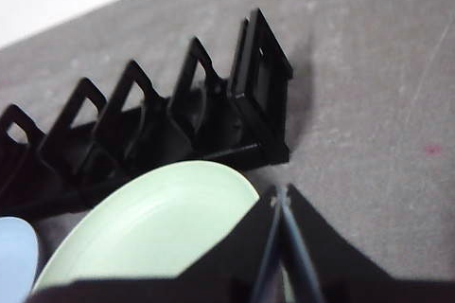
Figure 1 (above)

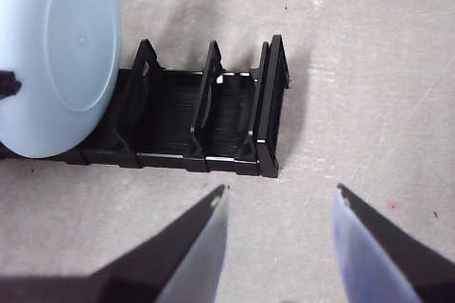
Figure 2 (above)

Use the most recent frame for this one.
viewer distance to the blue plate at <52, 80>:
31.6 cm
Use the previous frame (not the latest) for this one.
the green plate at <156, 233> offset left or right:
10.4 cm left
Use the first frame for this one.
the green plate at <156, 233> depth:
35.4 cm
